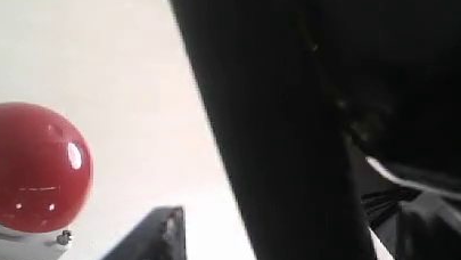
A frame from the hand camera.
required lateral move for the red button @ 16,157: Left.
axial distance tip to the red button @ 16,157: 19.2 cm.
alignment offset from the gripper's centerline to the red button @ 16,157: 15.7 cm to the left, 7.7 cm down.
